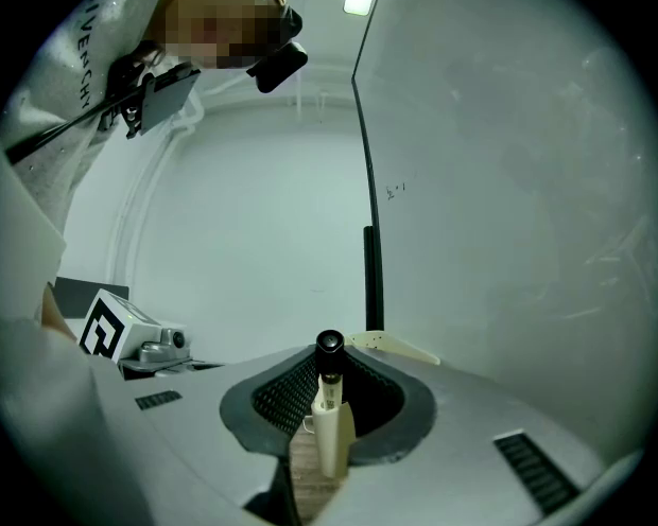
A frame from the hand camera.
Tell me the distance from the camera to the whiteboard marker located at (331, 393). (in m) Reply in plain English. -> Around 0.11 m.
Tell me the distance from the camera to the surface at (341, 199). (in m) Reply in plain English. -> Around 1.54 m.
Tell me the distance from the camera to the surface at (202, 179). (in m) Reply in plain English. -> Around 1.42 m.
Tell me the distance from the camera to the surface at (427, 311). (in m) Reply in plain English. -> Around 0.14 m.
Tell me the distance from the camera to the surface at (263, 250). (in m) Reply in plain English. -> Around 1.37 m.
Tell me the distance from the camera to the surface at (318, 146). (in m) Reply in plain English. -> Around 1.64 m.
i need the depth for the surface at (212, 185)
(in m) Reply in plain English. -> Its depth is about 1.42 m.
